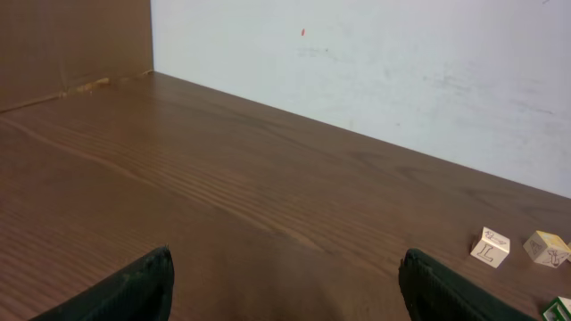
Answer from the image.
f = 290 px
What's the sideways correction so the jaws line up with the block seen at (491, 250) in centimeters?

right: 24.2

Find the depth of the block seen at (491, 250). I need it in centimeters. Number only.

34.2

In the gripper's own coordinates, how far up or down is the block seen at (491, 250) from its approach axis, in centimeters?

down: 17.4

